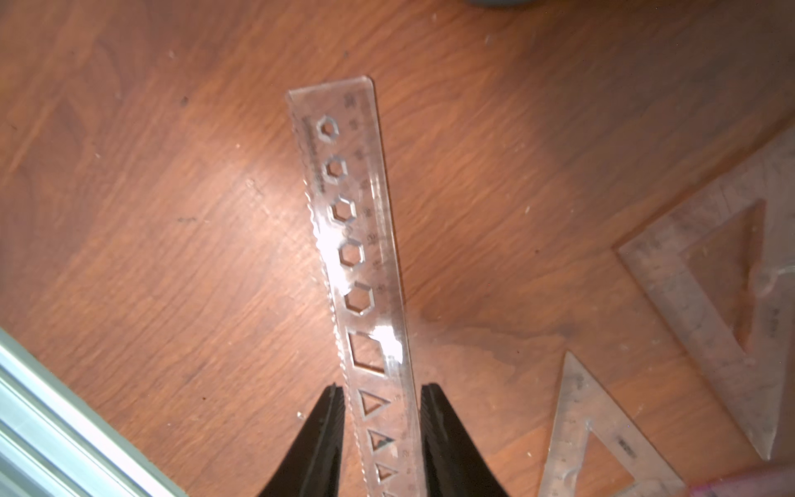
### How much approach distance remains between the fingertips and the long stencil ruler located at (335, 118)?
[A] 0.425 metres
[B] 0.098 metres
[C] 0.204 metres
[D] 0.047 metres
D

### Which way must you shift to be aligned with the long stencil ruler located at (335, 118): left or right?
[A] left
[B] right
A

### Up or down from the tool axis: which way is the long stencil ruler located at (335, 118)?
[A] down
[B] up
B

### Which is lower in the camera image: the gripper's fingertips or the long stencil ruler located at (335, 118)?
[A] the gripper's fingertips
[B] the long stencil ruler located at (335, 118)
A

